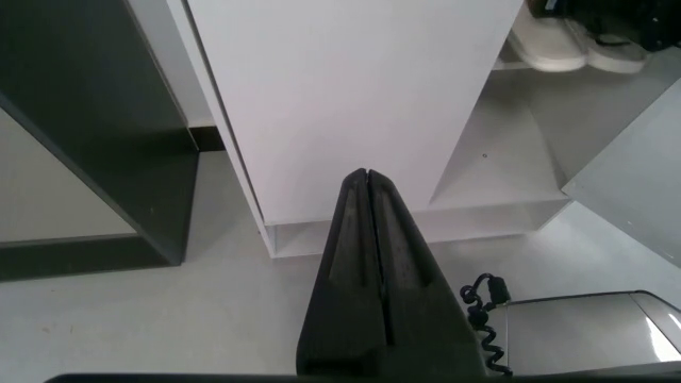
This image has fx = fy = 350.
What is the depth value of the floor at (160, 309) in m? A rough figure will do. Format: JSON
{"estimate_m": 0.50}

Give me the range from the camera to the spot at pixel (36, 313). Answer in m. A rough figure will do. Format: JSON
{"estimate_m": 0.50}

The spot at pixel (594, 240) is less than 0.2 metres from camera, true? Format: JSON
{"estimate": false}

Check if the spot at pixel (244, 142) is closer to camera than the spot at pixel (285, 271). Format: JSON
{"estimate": true}

